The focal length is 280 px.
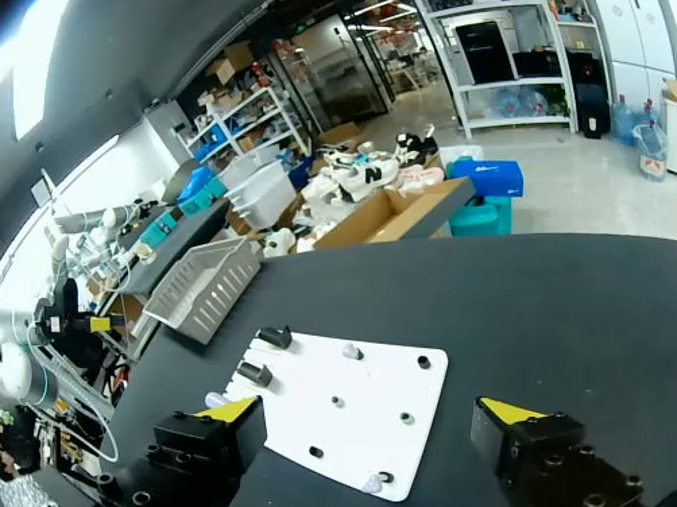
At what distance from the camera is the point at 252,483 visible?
0.24 meters

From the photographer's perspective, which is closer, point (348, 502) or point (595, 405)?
point (595, 405)

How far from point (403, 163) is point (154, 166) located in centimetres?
463.6

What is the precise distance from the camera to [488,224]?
3.438ft

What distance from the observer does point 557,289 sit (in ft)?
0.82

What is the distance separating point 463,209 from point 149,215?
1.69 meters

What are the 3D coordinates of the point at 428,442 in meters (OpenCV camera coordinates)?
(0.078, 0.168, 0.204)

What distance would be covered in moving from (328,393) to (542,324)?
0.25m

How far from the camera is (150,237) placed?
75.16 inches

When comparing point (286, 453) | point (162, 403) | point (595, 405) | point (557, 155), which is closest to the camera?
point (595, 405)

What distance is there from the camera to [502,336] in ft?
0.81

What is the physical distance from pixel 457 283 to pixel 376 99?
4912 millimetres

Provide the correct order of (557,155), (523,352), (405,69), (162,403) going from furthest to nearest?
(405,69) → (557,155) → (162,403) → (523,352)

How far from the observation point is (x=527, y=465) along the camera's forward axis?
1.86 inches

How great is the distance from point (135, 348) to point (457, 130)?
4.34 metres

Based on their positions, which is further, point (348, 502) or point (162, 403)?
point (162, 403)

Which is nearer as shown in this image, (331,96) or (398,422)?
(398,422)

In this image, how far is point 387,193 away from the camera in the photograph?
0.96 meters

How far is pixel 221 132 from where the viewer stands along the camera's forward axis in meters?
3.89

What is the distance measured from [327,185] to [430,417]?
4.389 feet

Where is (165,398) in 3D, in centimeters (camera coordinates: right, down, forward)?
(-36.5, 27.3, 44.6)

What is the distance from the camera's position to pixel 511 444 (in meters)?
0.06

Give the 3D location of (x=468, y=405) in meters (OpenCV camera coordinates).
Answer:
(0.118, 0.137, 0.213)
